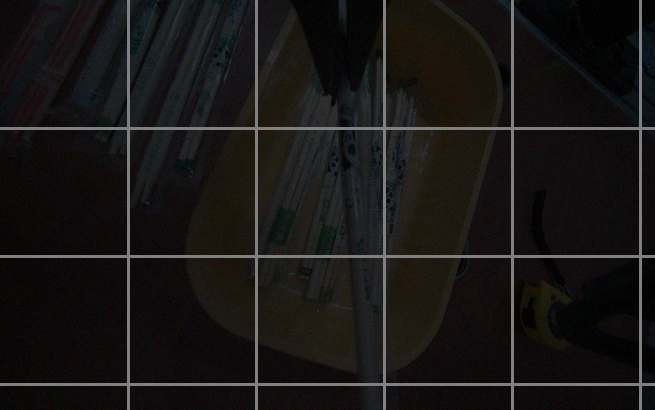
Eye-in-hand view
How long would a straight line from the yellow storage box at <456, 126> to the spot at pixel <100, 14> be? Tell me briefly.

Around 295 mm, point to point.

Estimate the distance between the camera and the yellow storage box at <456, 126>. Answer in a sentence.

It's 209 mm away.

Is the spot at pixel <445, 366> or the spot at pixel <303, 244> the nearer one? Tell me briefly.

Going with the spot at pixel <303, 244>.

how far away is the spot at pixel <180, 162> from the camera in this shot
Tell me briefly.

176 mm.

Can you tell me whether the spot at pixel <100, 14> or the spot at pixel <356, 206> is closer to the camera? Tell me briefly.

The spot at pixel <356, 206>, it seems.

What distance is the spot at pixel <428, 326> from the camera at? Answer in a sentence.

It's about 156 mm away.

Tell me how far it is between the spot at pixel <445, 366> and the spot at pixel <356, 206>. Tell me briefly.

~226 mm

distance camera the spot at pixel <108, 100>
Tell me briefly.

166 mm or so.

